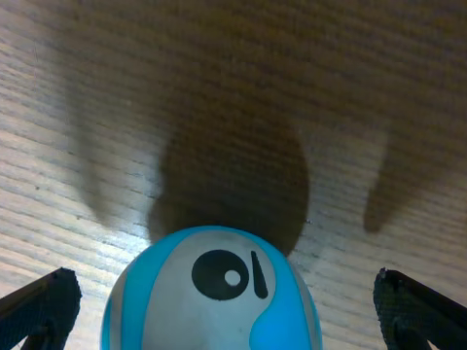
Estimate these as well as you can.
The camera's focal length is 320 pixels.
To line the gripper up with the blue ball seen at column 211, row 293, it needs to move 0.2 cm to the left.
